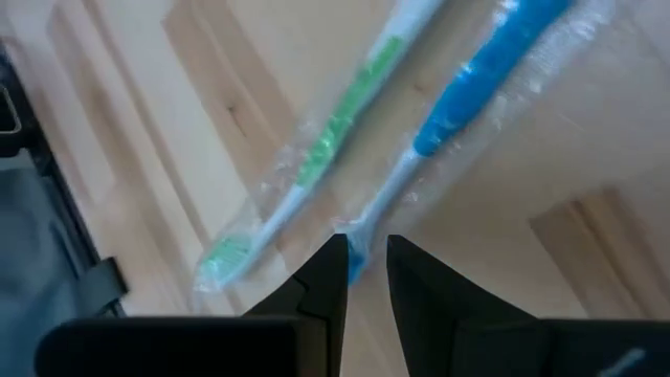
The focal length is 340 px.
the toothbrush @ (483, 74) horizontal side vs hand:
right
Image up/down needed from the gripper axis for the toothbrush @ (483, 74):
up
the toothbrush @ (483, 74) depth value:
8.9 centimeters
